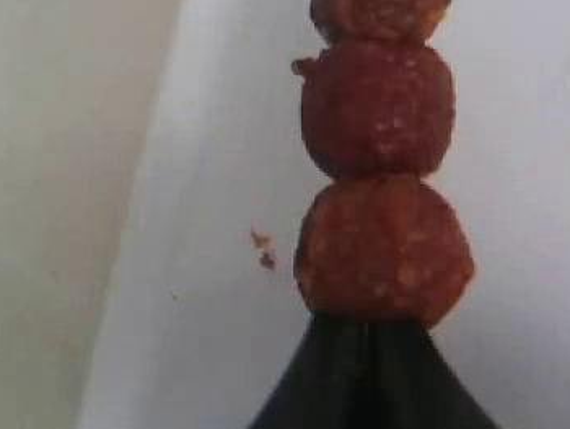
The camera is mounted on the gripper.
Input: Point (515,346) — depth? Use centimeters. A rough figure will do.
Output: 15
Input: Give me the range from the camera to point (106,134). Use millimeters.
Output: 285
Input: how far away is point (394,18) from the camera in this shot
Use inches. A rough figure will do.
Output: 4
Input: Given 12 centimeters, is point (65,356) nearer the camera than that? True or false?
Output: False
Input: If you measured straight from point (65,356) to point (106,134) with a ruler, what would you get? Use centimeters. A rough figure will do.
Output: 8
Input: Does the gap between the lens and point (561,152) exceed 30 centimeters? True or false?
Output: False
